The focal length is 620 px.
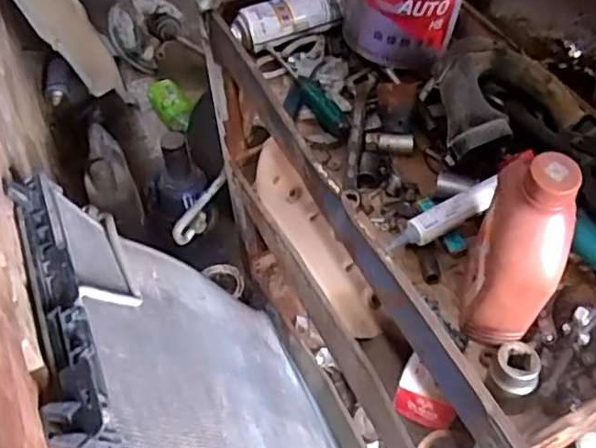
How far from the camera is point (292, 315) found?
137.3cm

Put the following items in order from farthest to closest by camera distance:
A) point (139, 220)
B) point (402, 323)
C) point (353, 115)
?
point (139, 220) → point (353, 115) → point (402, 323)

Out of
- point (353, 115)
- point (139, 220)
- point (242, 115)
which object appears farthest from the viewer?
point (139, 220)

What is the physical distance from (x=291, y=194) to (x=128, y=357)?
1.482 feet

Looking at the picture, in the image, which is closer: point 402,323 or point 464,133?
point 402,323

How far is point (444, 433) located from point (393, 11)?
578 mm

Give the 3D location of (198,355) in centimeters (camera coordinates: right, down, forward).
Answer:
(-14.9, 20.0, 96.8)

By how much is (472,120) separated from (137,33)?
1517 mm

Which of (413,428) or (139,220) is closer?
(413,428)

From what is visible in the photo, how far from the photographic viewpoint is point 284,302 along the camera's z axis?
4.561ft

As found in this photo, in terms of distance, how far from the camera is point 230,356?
1.063m

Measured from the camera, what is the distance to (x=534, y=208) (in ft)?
1.512

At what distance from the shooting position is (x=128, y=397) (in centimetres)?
75.0

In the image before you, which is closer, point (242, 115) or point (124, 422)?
point (124, 422)

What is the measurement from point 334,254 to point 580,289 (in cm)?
47.5

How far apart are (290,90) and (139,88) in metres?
1.234

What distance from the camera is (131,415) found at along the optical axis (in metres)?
0.731

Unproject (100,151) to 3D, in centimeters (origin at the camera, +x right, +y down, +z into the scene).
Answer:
(-42.8, -16.0, 139.0)

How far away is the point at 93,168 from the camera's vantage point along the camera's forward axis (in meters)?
1.367

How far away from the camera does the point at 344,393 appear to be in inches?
48.66

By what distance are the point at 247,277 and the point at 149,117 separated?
76.6 centimetres

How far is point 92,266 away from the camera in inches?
34.90

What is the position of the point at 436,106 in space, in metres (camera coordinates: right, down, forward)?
(0.193, -0.162, 0.834)
